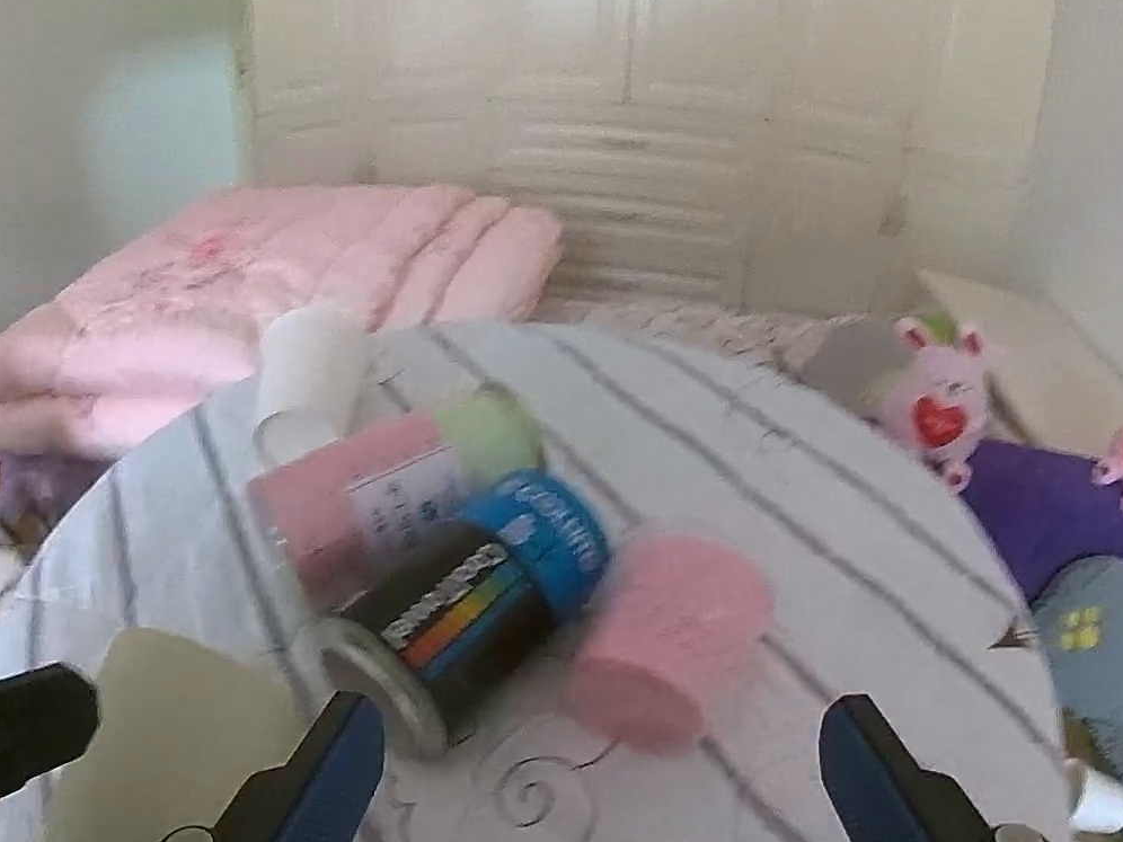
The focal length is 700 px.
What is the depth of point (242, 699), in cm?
18.8
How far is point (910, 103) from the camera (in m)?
1.519
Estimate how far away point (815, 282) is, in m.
1.907
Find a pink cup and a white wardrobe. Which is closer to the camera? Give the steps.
Pink cup: pixel (682, 619), depth ≈ 23.7 cm
White wardrobe: pixel (721, 8), depth ≈ 145.0 cm
Depths: 23.7 < 145.0
Closer: pink cup
